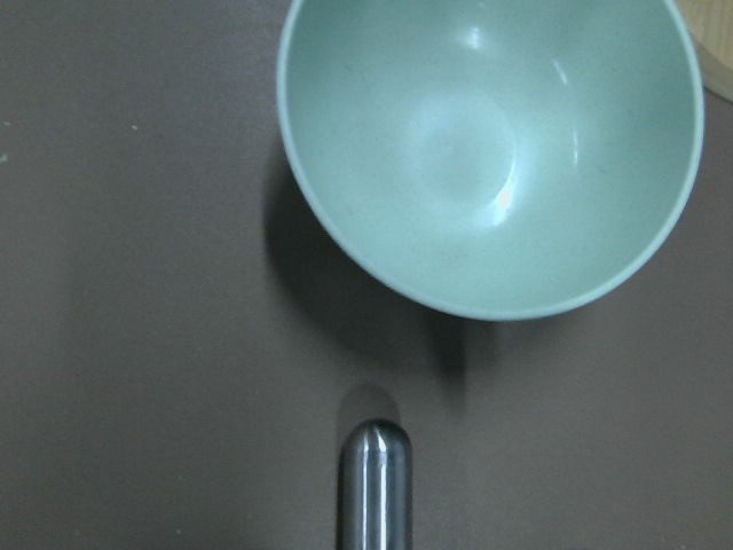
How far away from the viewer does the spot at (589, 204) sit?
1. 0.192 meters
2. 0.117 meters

1

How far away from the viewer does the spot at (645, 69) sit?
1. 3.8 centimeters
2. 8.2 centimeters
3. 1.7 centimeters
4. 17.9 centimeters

4

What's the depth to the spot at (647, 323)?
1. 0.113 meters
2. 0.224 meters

2

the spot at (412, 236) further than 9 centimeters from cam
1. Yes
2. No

1

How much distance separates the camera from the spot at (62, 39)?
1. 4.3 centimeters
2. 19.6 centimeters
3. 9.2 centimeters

2

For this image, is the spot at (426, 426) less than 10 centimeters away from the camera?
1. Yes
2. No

2

